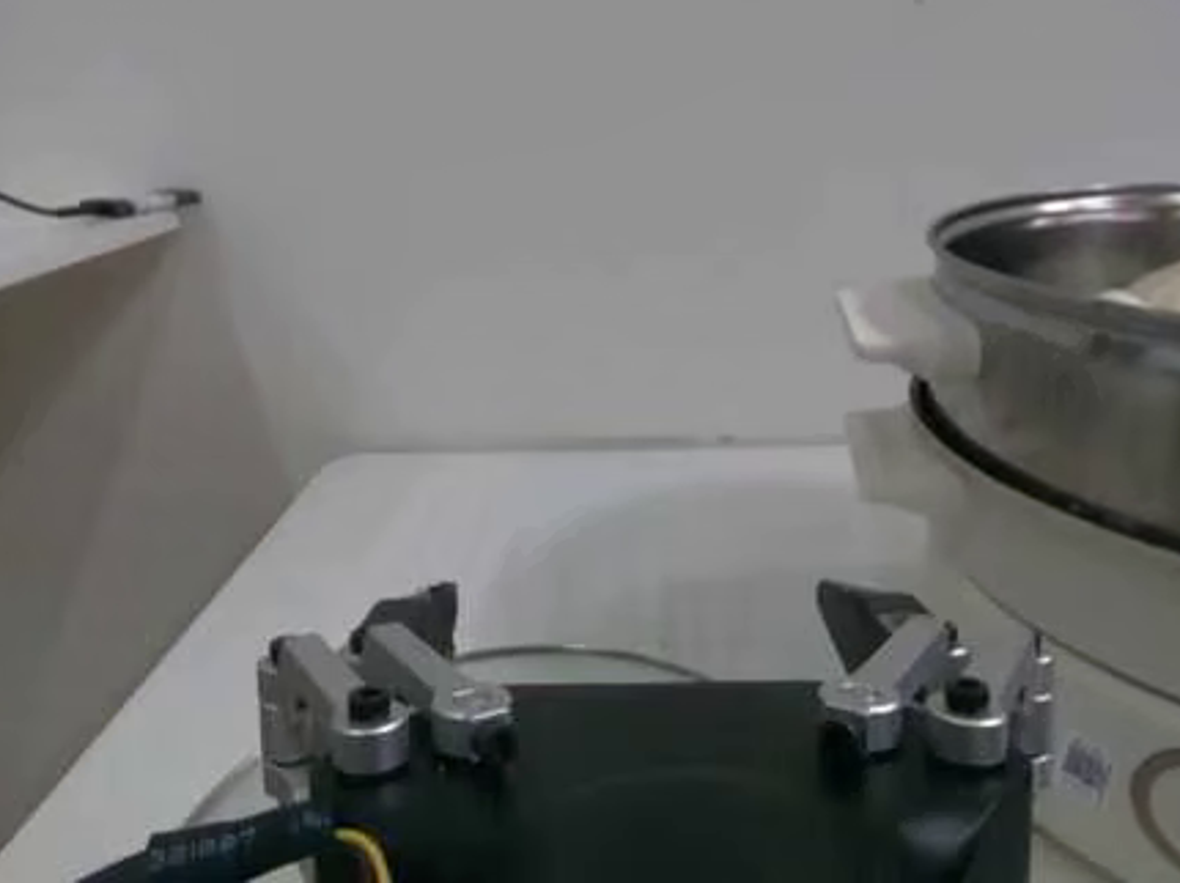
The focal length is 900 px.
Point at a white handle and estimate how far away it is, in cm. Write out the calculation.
Location: (909, 335)
Edges: (846, 329), (975, 329)
Size in the image = 975 - 846 = 129 px
Real size ≈ 4.8 cm
Depth = focal length · real size / size in the image = 900 · 4.8 / 129 = 33.5 cm
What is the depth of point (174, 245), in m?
0.703
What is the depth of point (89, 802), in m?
0.401
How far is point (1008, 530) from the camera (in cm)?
31.9
